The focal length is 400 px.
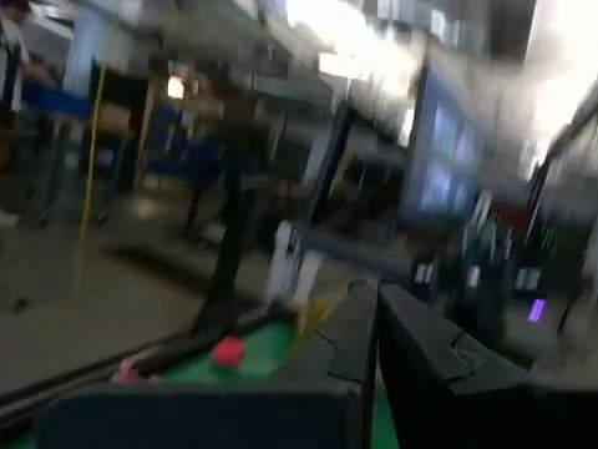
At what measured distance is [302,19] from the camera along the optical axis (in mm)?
4159

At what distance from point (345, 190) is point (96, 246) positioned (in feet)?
9.892

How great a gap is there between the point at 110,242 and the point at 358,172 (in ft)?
10.459

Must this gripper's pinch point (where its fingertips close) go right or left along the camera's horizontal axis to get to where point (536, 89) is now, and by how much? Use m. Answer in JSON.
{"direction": "right", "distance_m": 2.254}

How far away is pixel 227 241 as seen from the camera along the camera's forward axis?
2669 mm

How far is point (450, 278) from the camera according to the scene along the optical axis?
55.3 centimetres

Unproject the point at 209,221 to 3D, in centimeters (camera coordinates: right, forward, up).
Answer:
(-98.2, 464.0, 3.3)

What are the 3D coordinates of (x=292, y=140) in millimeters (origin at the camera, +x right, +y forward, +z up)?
(-64, 4417, 910)

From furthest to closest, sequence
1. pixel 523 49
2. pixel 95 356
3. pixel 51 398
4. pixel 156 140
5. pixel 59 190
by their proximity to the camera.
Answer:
pixel 156 140 → pixel 59 190 → pixel 523 49 → pixel 95 356 → pixel 51 398

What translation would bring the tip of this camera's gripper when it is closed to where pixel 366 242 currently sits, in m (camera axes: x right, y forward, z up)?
(0.184, 1.095, -0.034)

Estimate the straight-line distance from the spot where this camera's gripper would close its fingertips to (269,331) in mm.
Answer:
693

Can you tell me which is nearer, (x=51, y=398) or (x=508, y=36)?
(x=51, y=398)

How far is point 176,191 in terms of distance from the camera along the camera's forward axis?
4.657 metres

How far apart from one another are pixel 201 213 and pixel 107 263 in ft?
4.799

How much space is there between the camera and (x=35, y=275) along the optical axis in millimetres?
2789

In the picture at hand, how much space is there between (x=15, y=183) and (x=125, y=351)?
244.9cm

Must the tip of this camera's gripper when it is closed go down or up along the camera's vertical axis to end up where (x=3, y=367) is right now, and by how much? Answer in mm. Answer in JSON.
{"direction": "down", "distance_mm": 588}

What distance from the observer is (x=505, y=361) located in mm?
61

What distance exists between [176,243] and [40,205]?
1220 mm

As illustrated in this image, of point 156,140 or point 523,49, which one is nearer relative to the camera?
point 523,49

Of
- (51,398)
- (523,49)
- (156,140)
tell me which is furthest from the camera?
(156,140)

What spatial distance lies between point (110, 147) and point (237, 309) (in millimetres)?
2311

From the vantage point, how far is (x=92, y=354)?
2.064 meters

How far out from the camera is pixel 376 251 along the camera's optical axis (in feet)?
3.701

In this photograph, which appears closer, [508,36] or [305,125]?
[508,36]

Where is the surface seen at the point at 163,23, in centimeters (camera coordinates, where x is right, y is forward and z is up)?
(-145.1, 453.6, 218.0)

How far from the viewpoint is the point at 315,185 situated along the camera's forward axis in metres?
1.228
